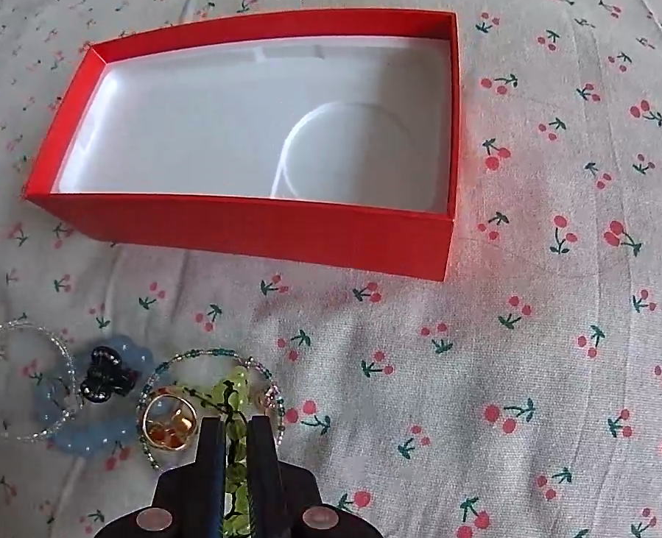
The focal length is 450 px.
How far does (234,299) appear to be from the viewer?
0.190 meters

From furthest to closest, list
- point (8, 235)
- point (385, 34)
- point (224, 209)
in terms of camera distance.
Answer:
1. point (8, 235)
2. point (385, 34)
3. point (224, 209)

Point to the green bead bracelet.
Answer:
[230, 397]

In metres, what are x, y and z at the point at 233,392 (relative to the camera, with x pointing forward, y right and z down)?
(0.175, -0.038, 0.050)

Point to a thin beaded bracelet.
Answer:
(205, 355)

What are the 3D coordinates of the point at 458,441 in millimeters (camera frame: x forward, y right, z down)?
(153, 49, 61)

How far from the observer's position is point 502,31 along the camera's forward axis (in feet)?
0.661

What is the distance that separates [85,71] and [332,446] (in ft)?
0.694

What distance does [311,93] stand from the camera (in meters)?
0.175

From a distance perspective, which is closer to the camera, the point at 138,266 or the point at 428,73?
the point at 428,73

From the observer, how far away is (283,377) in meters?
0.176

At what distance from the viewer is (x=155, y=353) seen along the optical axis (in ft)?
0.620

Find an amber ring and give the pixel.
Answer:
(168, 423)

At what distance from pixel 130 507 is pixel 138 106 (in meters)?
0.188

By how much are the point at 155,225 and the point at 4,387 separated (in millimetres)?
138

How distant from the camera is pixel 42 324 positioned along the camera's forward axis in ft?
0.666

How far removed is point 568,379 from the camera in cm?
15.0

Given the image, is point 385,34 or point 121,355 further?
point 121,355

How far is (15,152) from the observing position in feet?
0.836

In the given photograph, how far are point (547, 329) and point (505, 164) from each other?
0.073 meters
